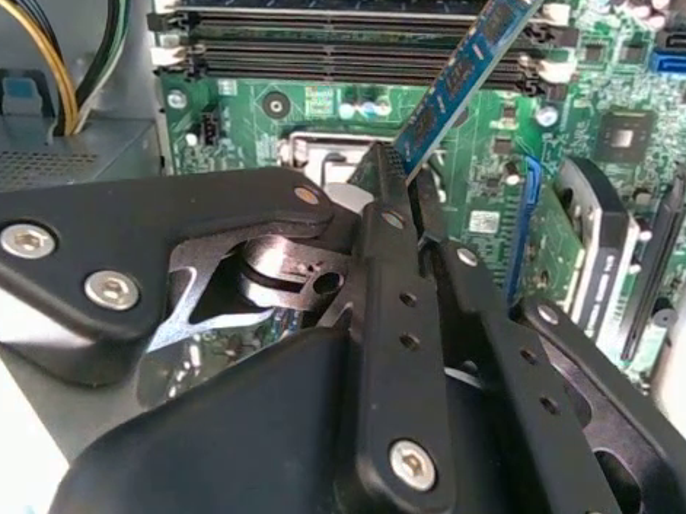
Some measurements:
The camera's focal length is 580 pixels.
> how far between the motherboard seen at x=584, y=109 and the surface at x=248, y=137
14.3 cm.
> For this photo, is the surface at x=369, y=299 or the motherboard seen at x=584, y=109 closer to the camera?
The surface at x=369, y=299.
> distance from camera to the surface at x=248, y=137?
25.4 cm.
